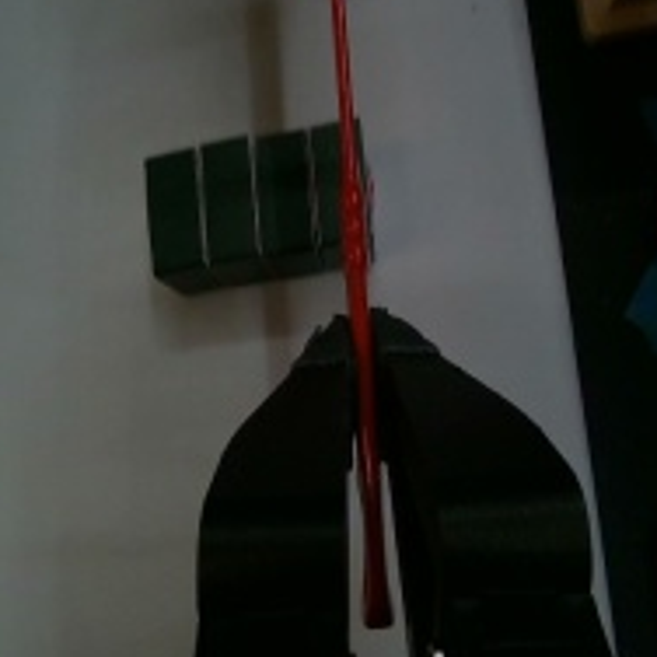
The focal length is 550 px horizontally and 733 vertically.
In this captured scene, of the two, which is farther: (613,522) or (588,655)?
(613,522)

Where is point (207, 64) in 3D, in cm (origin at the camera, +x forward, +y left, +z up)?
(24.5, 5.5, 9.0)

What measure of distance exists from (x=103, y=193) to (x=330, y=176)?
115mm

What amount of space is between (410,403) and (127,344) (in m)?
0.176

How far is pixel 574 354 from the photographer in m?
0.221

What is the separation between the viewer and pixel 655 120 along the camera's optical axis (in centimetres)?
22.3

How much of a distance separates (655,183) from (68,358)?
257mm

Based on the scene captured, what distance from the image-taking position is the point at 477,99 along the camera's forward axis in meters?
0.232

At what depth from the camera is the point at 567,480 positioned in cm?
7.5

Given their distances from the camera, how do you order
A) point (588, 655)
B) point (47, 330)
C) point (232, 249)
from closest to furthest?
point (588, 655)
point (232, 249)
point (47, 330)

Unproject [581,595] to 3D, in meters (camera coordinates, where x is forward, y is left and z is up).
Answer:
(0.073, -0.033, -0.026)

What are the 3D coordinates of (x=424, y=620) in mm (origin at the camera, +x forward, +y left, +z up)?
(103, -18, -40)

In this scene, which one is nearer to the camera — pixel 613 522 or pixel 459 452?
pixel 459 452

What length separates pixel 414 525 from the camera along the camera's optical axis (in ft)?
0.354

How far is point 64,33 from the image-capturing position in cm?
25.2

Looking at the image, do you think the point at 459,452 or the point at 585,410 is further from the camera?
the point at 585,410

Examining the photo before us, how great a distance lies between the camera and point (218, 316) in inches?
9.28

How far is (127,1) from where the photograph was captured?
251mm

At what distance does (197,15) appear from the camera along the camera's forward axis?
24.7 centimetres

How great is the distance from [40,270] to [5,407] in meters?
0.047

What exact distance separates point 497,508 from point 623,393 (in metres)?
0.174

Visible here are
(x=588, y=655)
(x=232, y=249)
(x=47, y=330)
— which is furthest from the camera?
(x=47, y=330)

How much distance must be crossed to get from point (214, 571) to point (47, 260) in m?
0.211
